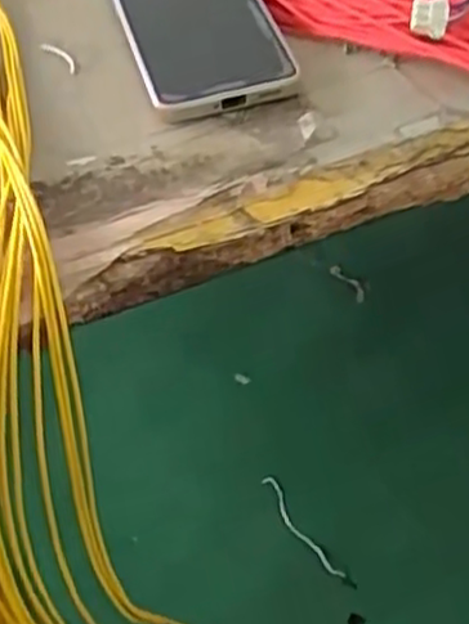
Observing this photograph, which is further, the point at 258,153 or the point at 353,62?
the point at 353,62

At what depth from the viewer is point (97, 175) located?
0.394 meters

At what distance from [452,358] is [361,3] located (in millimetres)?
928

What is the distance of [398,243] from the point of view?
129.0 centimetres

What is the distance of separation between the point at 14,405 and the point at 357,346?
3.423ft

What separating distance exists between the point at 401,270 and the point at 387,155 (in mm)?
932

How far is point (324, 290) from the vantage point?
133.8 centimetres

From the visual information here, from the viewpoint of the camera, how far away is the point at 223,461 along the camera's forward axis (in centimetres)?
136.2

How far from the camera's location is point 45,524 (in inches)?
14.27

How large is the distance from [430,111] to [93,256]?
18.3cm

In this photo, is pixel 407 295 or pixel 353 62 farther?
pixel 407 295

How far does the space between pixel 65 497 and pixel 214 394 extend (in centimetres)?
101.1

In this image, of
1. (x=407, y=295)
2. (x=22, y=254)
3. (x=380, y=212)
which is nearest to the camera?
(x=22, y=254)

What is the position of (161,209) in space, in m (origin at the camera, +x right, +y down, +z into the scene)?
(-0.032, -0.045, 0.375)

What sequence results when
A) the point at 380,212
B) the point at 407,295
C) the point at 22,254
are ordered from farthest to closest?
the point at 407,295, the point at 380,212, the point at 22,254

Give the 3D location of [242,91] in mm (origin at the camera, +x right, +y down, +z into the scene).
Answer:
(4, -107, 419)

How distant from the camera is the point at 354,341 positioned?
1.343 metres

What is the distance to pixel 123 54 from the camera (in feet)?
1.515

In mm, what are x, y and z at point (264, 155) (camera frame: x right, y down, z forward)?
(14, -73, 401)

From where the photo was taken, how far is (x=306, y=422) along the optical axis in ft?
4.408

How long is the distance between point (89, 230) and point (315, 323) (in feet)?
3.279

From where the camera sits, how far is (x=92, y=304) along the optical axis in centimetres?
35.1

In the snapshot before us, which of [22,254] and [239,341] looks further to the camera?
[239,341]
